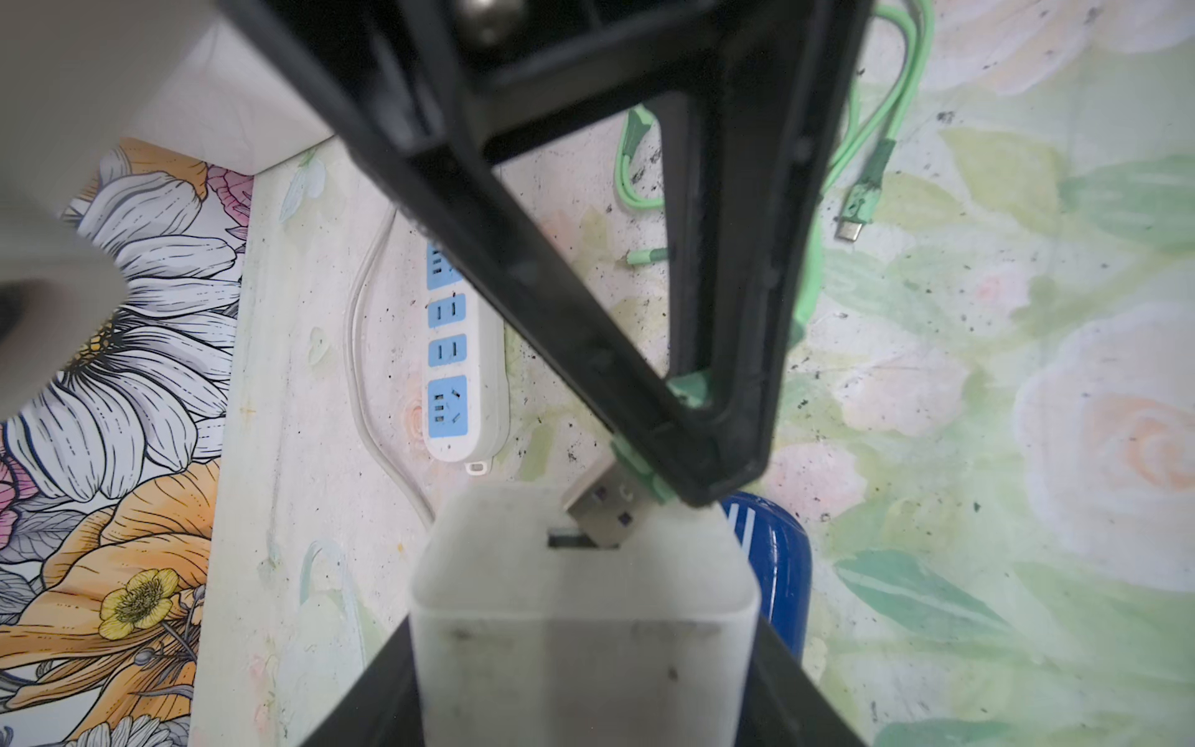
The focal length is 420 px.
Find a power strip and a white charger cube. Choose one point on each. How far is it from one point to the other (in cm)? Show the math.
Power strip: pixel (467, 395), depth ≈ 26.0 cm
White charger cube: pixel (574, 647), depth ≈ 6.4 cm
Gap in the image plane ≈ 7.5 cm
Depth gap = 26.0 − 6.4 = 19.6 cm
Distance = √(gap in the image plane² + depth gap²) = √(7.5² + 19.6²) = 21.0 cm
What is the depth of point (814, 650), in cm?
18.2
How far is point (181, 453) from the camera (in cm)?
46.7
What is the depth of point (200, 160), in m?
0.477
